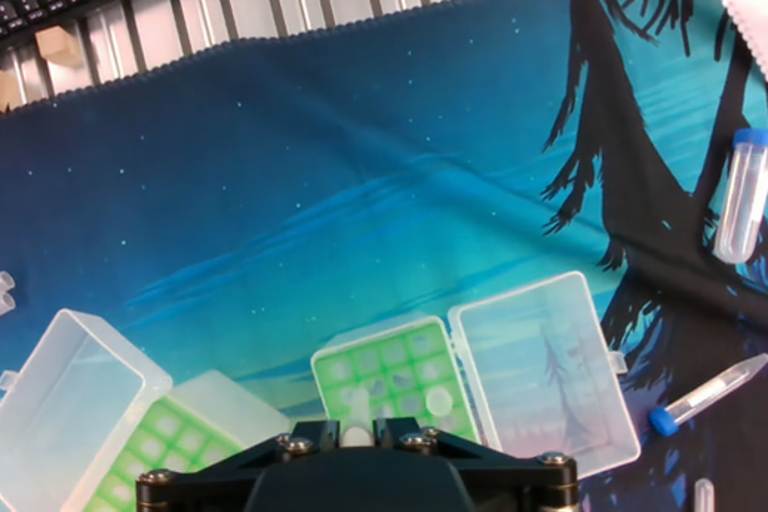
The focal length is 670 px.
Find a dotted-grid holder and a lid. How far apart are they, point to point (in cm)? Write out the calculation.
Dotted-grid holder: pixel (398, 362), depth ~ 41.7 cm
Lid: pixel (85, 388), depth ~ 55.1 cm
Difference across the image ~ 25.3 cm
Depth difference = 55.1 - 41.7 = 13.4 cm
Total distance = sqrt(difference across the image**2 + depth difference**2) = sqrt(25.3**2 + 13.4**2) = 28.6 cm
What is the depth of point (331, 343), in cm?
55.1
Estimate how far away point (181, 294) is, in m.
0.555
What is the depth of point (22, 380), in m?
0.466
